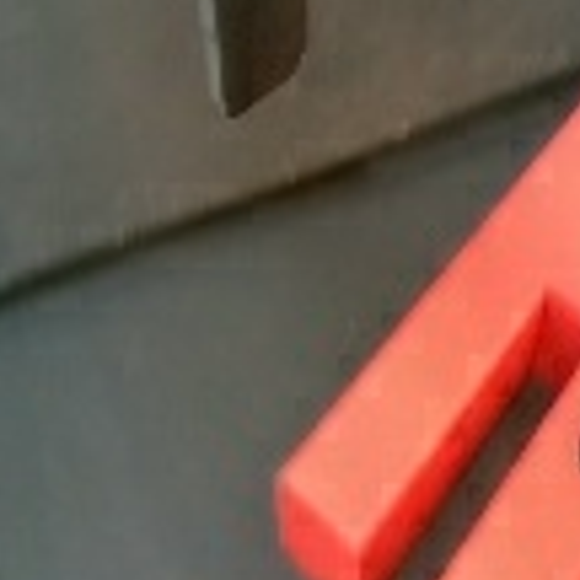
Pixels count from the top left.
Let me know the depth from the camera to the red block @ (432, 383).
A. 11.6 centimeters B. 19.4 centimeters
B. 19.4 centimeters

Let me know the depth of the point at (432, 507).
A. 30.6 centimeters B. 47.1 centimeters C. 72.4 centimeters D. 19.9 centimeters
D. 19.9 centimeters

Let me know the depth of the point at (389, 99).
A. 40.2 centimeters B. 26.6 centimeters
B. 26.6 centimeters

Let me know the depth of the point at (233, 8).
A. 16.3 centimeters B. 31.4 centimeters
A. 16.3 centimeters

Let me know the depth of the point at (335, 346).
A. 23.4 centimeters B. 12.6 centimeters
A. 23.4 centimeters

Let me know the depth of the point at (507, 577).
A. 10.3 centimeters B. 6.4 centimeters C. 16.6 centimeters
C. 16.6 centimeters

